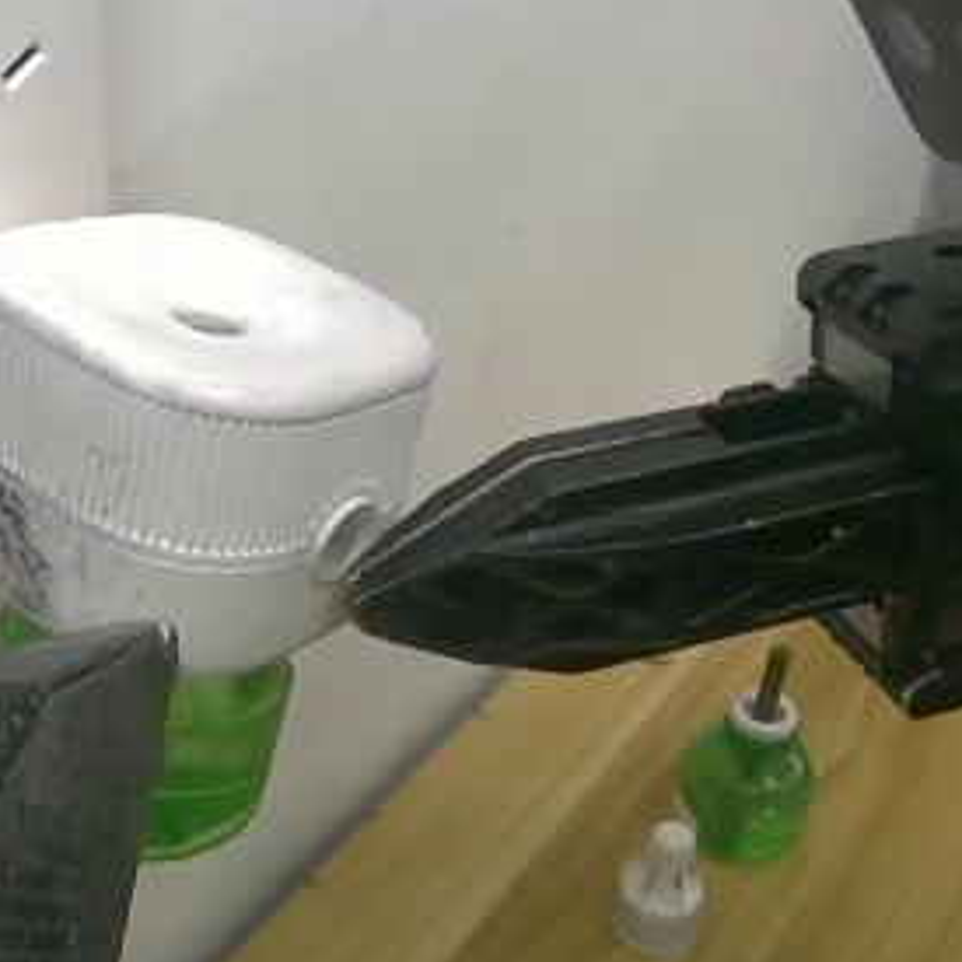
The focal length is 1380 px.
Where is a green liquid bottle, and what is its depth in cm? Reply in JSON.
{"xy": [750, 774], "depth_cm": 40.9}
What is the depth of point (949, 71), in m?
0.166
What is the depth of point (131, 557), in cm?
16.1
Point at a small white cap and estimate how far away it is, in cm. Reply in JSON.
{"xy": [662, 890], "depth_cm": 38.0}
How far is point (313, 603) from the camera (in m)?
0.172
